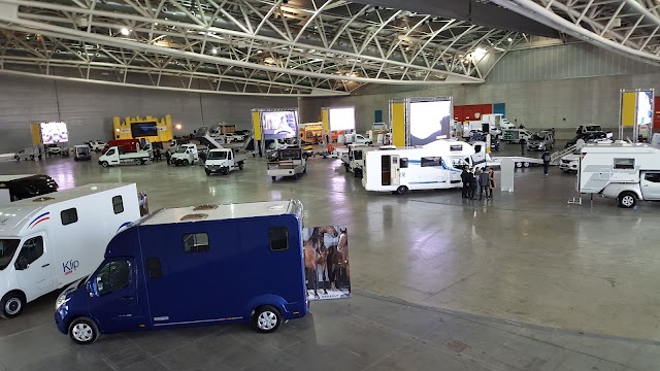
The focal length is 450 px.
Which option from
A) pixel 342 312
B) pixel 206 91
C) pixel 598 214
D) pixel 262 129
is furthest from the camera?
pixel 206 91

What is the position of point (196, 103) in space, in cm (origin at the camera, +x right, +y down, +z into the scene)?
(-1910, -1173, 6366)

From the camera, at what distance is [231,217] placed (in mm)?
7422

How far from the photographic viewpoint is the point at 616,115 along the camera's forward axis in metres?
42.4

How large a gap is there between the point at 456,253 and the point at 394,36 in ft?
103

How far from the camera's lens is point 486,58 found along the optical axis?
166 ft

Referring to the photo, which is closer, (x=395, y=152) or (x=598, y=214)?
(x=598, y=214)

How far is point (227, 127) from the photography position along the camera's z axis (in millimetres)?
60594

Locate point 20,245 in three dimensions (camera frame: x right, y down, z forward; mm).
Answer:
(-6109, 1189, 8773)

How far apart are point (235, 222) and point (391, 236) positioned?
7017mm

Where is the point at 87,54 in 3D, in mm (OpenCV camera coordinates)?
(-23891, -12934, 43781)

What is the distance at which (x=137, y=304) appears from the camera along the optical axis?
7453 millimetres

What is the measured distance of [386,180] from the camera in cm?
2014

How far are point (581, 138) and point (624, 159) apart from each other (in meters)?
17.4

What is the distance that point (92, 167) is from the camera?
3694 cm

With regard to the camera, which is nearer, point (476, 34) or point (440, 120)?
point (440, 120)

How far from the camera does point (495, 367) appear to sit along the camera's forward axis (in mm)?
6320

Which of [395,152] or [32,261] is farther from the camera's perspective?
[395,152]

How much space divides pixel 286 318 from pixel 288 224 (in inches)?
67.4

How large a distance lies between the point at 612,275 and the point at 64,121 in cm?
5752

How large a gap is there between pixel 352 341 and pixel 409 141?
781 inches

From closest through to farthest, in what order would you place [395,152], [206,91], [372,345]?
[372,345] < [395,152] < [206,91]

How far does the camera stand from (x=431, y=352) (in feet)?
22.2
